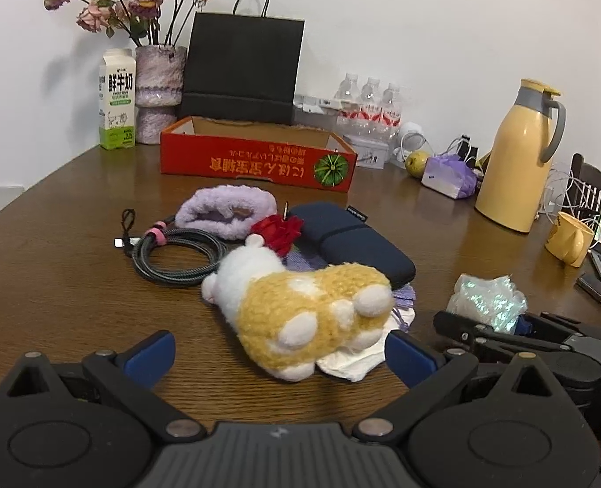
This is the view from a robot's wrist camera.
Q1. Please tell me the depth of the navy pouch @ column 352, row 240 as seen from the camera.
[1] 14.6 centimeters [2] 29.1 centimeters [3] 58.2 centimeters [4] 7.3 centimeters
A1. 2

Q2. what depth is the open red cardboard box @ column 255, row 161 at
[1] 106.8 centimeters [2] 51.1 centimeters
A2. 2

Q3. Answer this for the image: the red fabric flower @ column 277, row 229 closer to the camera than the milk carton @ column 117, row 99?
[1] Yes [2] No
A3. 1

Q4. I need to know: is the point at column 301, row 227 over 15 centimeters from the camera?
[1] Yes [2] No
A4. 1

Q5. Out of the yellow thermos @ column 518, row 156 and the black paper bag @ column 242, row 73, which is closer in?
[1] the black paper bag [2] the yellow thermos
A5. 2

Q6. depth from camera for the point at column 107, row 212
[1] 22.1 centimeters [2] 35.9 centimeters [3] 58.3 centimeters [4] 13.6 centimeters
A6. 2

